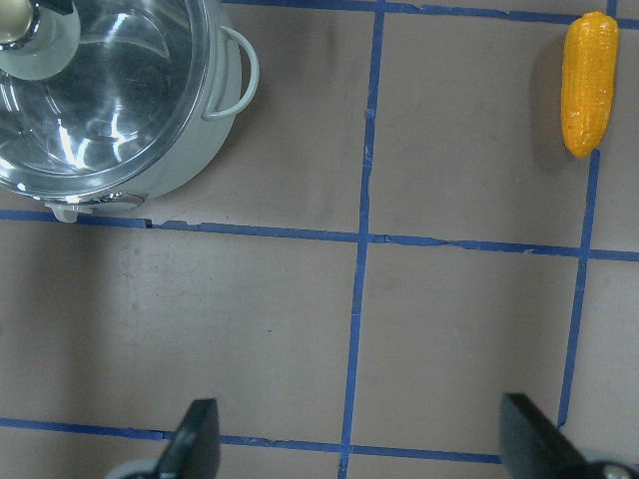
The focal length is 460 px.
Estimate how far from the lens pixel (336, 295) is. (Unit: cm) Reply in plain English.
Along the camera's viewing axis, pixel (336, 295) is 50.2 centimeters out.
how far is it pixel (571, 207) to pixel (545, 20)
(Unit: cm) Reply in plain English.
distance from pixel (571, 207) to pixel (545, 20) is roughly 19.4 centimeters
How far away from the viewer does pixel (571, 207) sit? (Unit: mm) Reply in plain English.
From where the picture was taken, pixel (571, 207) is about 488 millimeters away.
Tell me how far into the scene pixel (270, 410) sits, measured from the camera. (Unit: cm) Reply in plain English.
Pixel (270, 410) lies at roughly 51.6 centimeters from the camera.
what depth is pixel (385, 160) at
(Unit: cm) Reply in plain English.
Measured from the camera, pixel (385, 160) is 48.8 centimeters away.
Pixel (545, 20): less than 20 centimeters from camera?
No.
